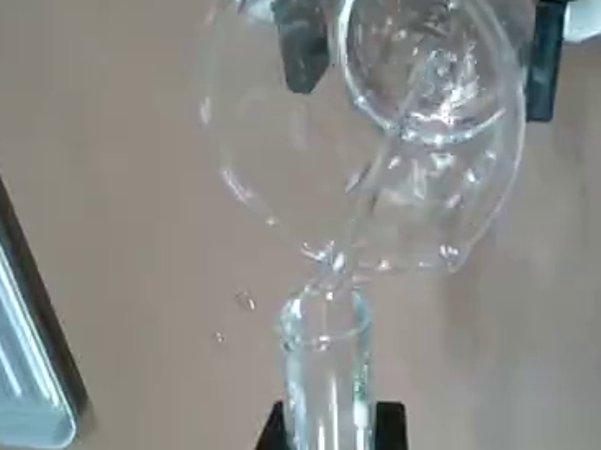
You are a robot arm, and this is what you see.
Q: is the spot at 13,0 more distant from the lens than the spot at 190,421
A: No B: Yes
A: A
Q: Need to know the nearer one: the spot at 449,146 or the spot at 559,233.
A: the spot at 449,146 B: the spot at 559,233
A: A
Q: Give me the depth of the spot at 190,99.
A: 0.410 metres B: 0.266 metres
A: B
